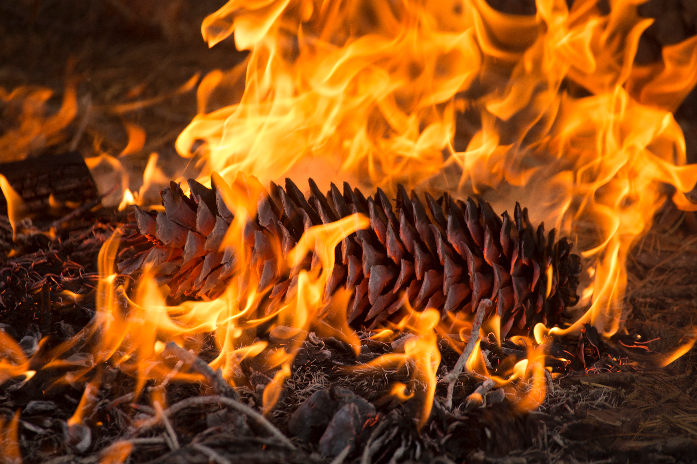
What's the camera-distance offset of the burning pine cone located at column 365, row 256 beyond the bare stick located at column 233, row 406? (in cm) A rough figure will do. Just the number. 10
what depth is the surface at column 655, row 346 at
(in cm) A rough figure will do. Just the number. 50
What's the camera depth reading for the surface at column 236, row 338? (in cm) A rough figure will do. Just the number. 46
Distance from camera to the surface at column 291, row 343: does it exceed 80 centimetres? No
please estimate depth for the surface at column 549, row 258
(in cm) A rough figure will do. Just the number. 48
How distant is the burning pine cone located at column 365, row 256 from the surface at column 291, row 343? (in cm) A rough figure will do. Just the number. 9
Kindly provide the distance between the surface at column 549, row 258 and the bare stick located at column 233, row 406. (in cm) A rough figure will do. Just the number. 27
